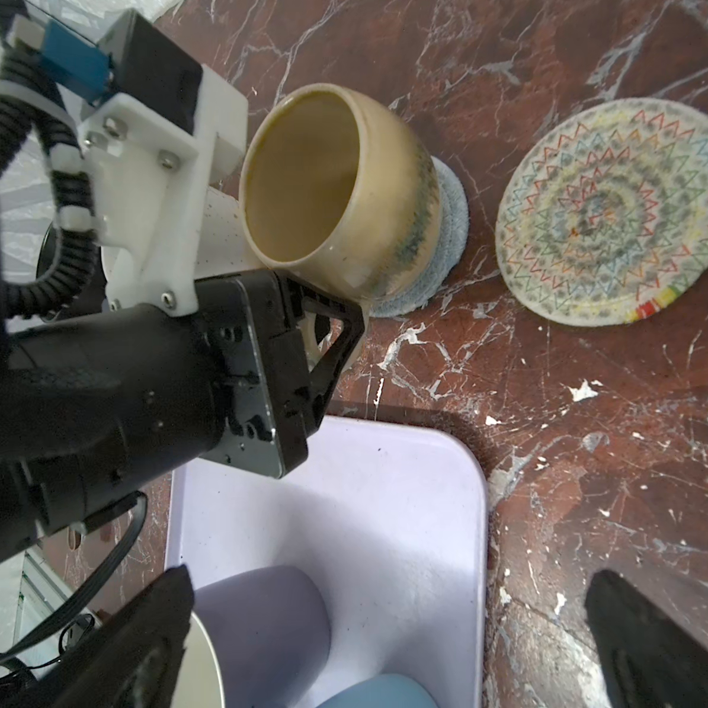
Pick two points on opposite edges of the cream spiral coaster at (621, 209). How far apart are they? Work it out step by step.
True size ≈ 10.3 cm
Edge pixels: (538, 140), (695, 282)
Size in the image = sqrt((695 - 538)^2 + (282 - 140)^2) = 212 px
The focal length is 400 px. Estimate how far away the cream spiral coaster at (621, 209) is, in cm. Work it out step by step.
Distance from the camera = focal length * true size / size in the image = 400 * 10.3 / 212 = 19.4 cm
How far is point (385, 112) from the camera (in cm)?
19.1
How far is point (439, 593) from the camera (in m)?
0.234
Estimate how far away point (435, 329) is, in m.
0.254
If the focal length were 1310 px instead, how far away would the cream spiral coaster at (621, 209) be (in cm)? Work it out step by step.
Distance from the camera = focal length * true size / size in the image = 1310 * 10.3 / 212 = 63.6 cm
